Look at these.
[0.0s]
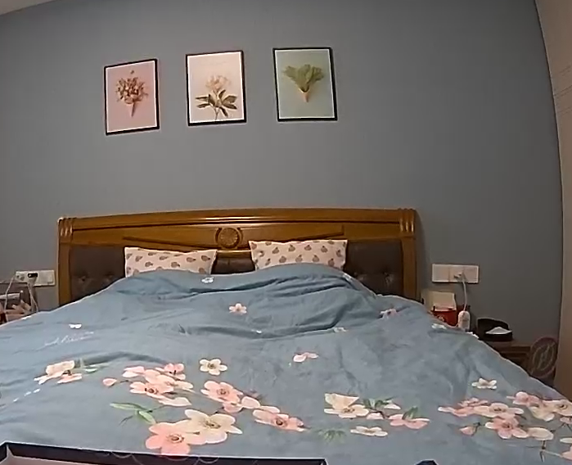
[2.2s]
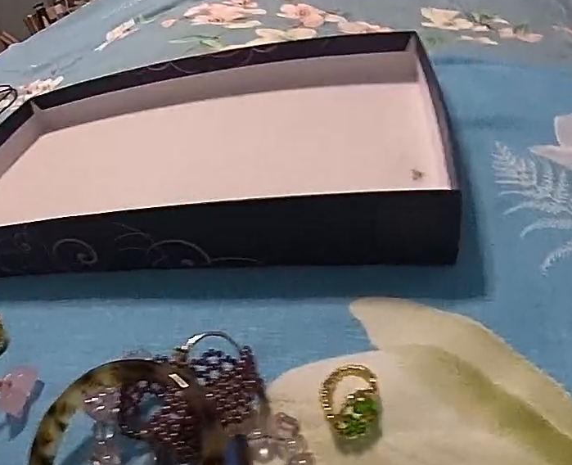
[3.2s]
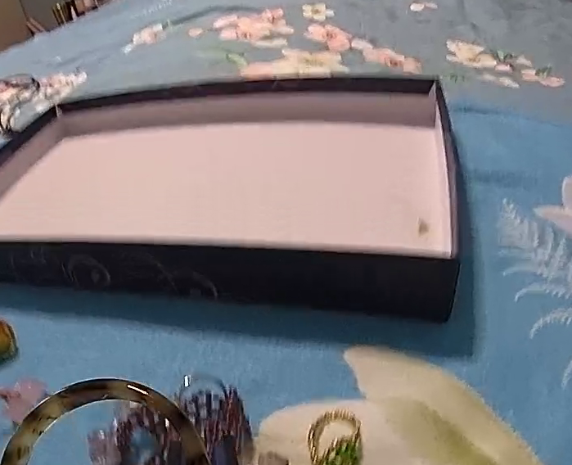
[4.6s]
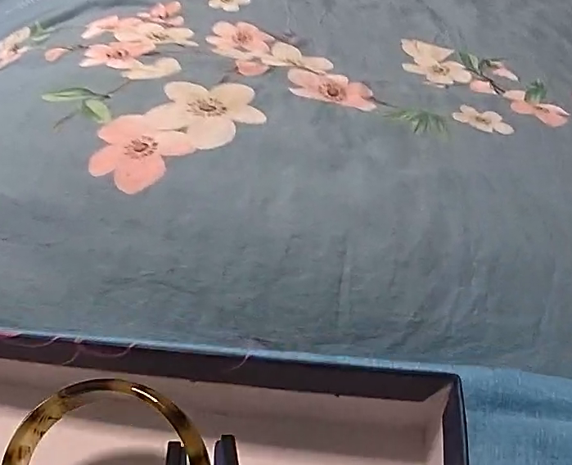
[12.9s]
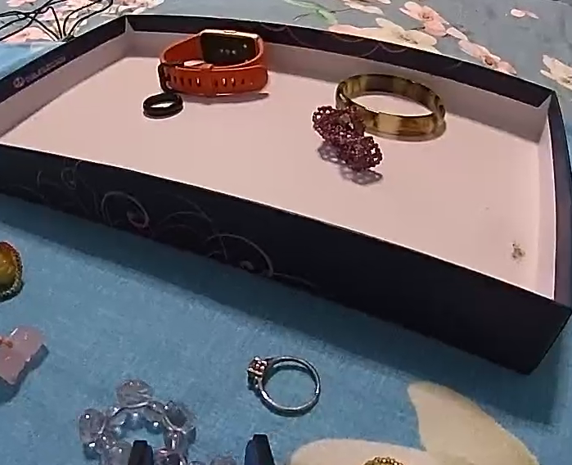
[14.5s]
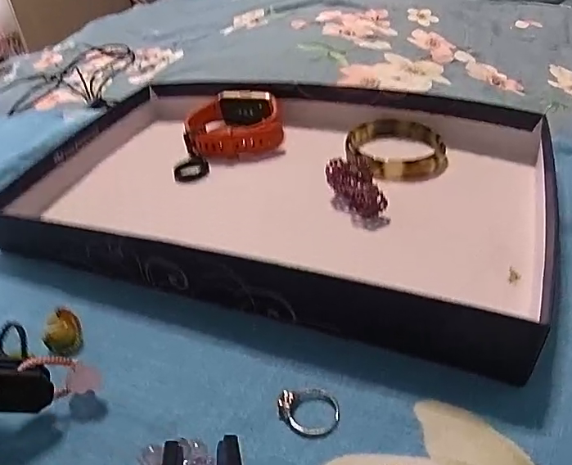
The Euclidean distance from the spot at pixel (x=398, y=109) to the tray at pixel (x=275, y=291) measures 0.18 metres.
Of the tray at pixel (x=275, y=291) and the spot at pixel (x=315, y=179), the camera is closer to the tray at pixel (x=275, y=291).
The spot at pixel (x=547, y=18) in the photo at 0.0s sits 2.36 metres from the camera.
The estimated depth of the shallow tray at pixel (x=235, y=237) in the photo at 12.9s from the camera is 0.17 metres.
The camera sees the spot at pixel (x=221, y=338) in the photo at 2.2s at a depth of 0.17 metres.
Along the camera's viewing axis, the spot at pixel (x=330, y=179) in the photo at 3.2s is 0.28 metres out.
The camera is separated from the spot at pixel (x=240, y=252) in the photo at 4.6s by 0.31 metres.
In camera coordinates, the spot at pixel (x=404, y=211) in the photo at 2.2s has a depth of 0.17 metres.
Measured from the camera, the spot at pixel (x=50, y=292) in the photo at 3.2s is 0.23 metres away.
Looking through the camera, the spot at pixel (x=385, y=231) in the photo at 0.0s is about 2.38 metres away.
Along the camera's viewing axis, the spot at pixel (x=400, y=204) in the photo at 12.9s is 0.21 metres out.
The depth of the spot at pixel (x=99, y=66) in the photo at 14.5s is 0.98 metres.
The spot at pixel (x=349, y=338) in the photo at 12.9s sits 0.16 metres from the camera.
